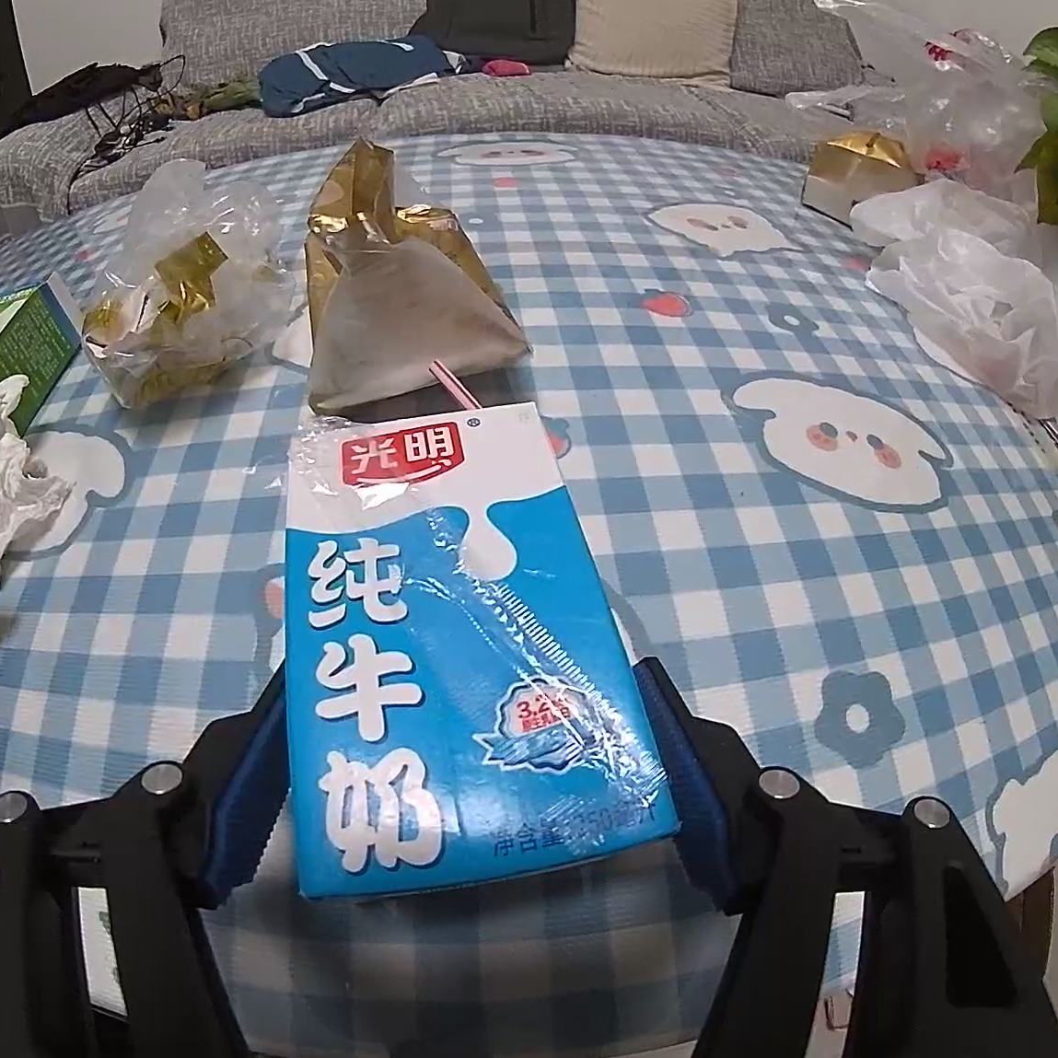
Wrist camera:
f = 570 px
Question: which is nearer, the sofa @ (x=372, y=111) or the milk carton @ (x=446, y=645)
Answer: the milk carton

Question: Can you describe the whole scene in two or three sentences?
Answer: A black gripper with blue pads is positioned around a blue and white milk carton over a table with a blue checked cloth decorated with cartoon animals. Crumpled plastic bags and gold-coloured wrappers are scattered around the table. Behind it is a grey sofa with cushions and some clothing on it.

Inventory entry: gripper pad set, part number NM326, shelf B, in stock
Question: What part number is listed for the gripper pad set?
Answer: The part number listed for the gripper pad set is NM326.

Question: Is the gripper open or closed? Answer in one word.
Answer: Open

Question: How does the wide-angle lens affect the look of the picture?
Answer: It gives the picture a fisheye distortion, making the table's edges look curved.

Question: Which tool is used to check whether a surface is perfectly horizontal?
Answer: A spirit level

